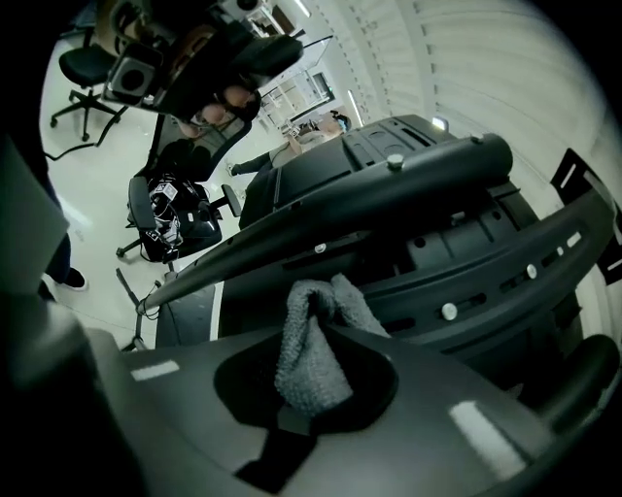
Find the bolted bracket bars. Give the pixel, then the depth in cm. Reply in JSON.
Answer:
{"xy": [369, 198], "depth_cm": 10.9}

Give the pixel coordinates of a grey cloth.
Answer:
(313,339)

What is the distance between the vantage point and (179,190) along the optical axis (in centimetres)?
60.6

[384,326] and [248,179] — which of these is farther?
[248,179]

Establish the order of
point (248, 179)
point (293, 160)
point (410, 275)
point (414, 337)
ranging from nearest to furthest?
1. point (414, 337)
2. point (410, 275)
3. point (293, 160)
4. point (248, 179)

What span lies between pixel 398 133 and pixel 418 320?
280 millimetres

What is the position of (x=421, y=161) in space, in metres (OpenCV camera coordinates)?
(0.087, -0.069, 0.091)

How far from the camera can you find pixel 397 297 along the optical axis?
0.101 m

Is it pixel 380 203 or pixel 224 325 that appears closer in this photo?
pixel 380 203

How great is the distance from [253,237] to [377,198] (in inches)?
4.81

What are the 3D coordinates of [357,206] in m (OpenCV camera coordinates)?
(0.037, -0.034, 0.114)

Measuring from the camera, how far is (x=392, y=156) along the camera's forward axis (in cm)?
9.8

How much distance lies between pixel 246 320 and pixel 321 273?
16.1 centimetres

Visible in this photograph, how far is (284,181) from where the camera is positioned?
463mm

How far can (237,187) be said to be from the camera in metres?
1.896

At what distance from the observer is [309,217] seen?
0.410 ft

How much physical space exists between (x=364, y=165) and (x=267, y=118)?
4.954 m

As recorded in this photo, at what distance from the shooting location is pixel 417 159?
9.3cm

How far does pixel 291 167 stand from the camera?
493 mm
